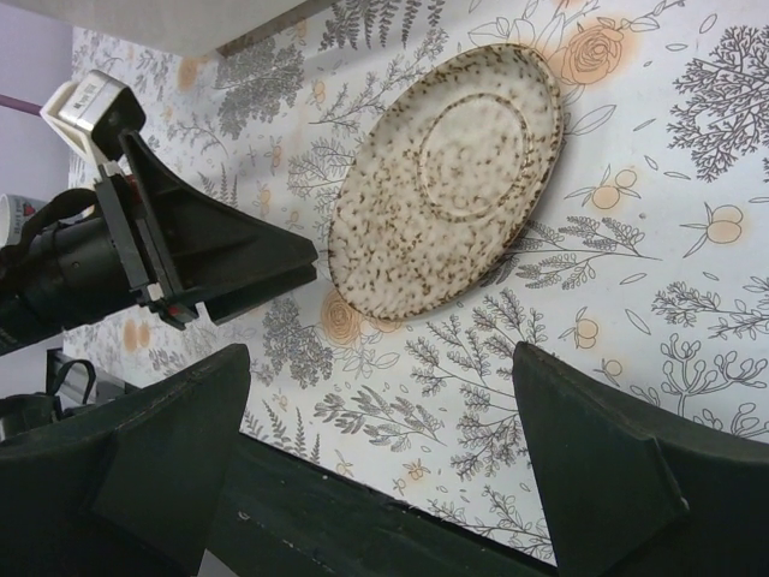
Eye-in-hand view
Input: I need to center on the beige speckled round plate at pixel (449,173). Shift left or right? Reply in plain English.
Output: I'd say right.
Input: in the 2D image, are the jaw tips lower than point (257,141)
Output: Yes.
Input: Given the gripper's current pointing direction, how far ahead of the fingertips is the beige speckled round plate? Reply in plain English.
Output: The beige speckled round plate is 138 mm ahead.
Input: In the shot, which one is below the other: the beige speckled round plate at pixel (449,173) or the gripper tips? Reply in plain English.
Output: In the shot, the gripper tips are below the beige speckled round plate at pixel (449,173).
